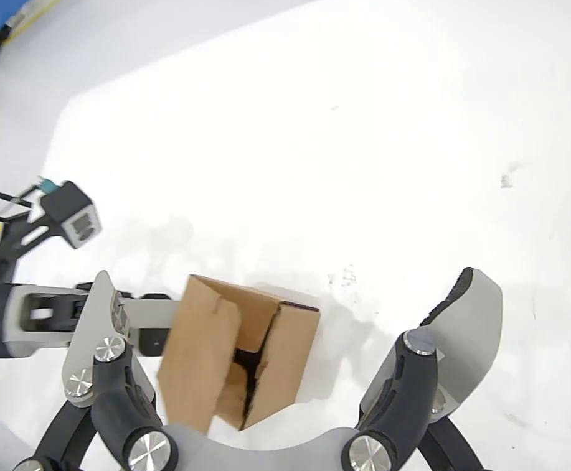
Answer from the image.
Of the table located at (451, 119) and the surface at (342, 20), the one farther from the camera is the surface at (342, 20).
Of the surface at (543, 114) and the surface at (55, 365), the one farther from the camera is the surface at (55, 365).
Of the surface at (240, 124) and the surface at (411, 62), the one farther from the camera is the surface at (240, 124).
